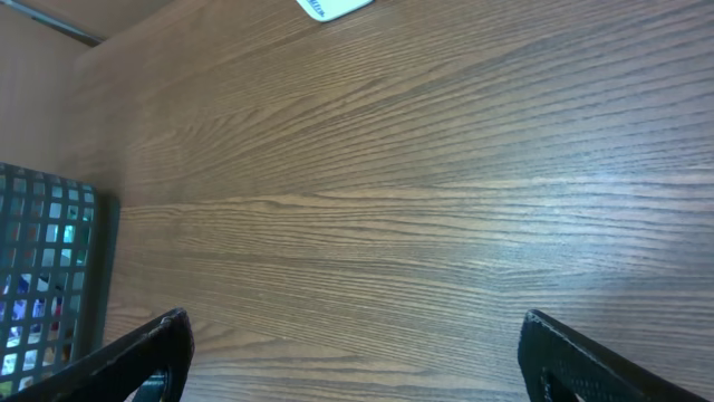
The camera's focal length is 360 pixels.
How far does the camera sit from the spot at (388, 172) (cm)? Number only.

36.3

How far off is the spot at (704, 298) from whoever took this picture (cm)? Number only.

22.8

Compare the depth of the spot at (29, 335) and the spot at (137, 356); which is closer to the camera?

spot at (137, 356)

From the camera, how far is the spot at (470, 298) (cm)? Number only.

30.4

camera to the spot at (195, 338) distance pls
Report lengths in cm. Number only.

48.1

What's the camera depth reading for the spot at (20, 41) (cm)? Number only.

82.5

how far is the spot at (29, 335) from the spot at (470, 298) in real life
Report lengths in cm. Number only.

60.8

